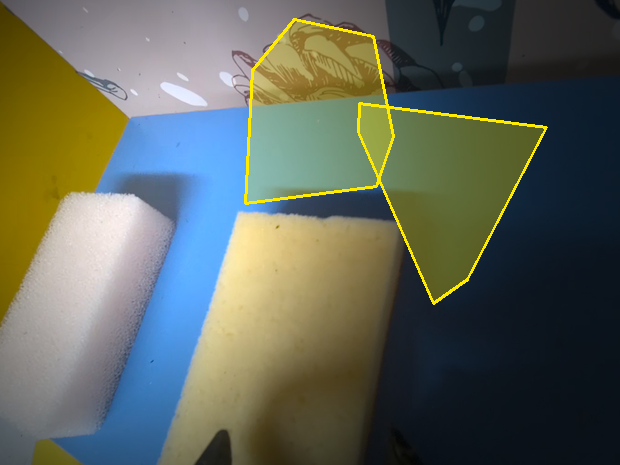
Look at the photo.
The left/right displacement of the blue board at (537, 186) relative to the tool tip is 9 centimetres right.
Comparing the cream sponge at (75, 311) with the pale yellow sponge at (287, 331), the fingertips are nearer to the pale yellow sponge.
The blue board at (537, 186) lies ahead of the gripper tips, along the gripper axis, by 5 centimetres.
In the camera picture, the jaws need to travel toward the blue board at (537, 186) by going up.
